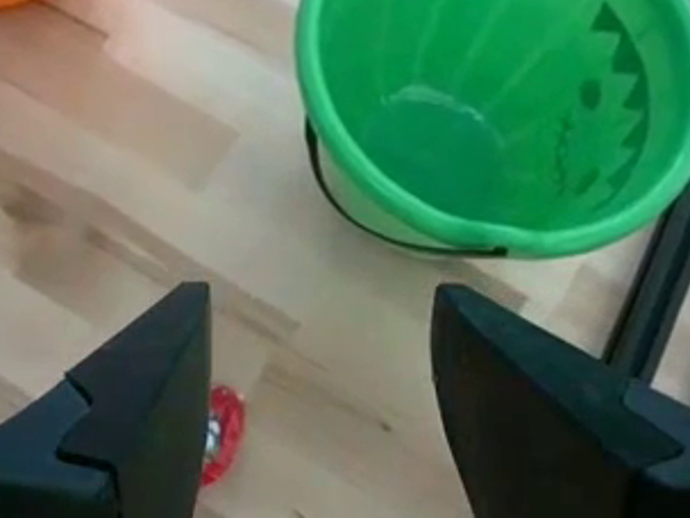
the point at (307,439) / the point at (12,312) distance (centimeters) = 16.4
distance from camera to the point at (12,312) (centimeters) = 36.9
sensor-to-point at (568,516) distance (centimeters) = 7.3
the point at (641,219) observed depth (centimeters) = 28.5
